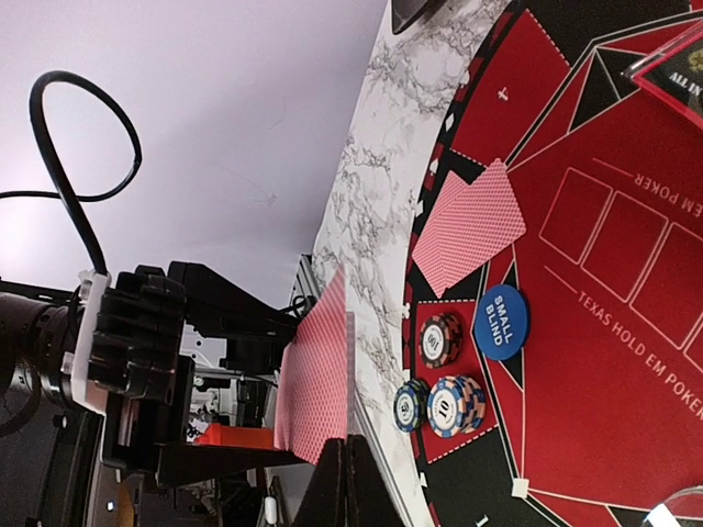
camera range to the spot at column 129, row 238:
0.637 metres.
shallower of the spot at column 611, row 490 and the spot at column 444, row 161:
The spot at column 611, row 490.
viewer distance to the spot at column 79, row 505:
3.333 metres.
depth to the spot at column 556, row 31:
0.192 metres.
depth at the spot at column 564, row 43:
0.187 metres.
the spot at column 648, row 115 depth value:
0.136 metres.
